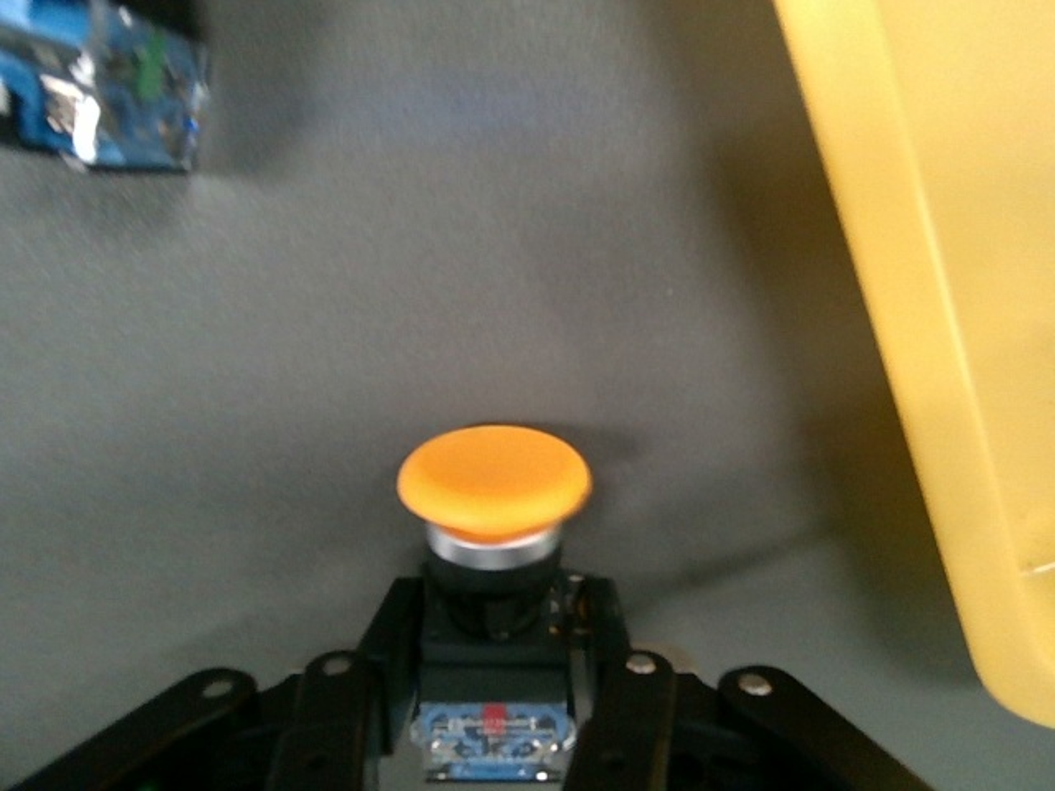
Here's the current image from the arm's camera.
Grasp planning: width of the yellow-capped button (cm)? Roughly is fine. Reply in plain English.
I'd say 4 cm.
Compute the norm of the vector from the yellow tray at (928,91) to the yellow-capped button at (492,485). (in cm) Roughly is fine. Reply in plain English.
Just about 12 cm.
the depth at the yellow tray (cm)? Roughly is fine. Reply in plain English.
Maybe 13 cm.
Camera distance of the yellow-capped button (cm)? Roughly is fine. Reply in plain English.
13 cm, roughly.
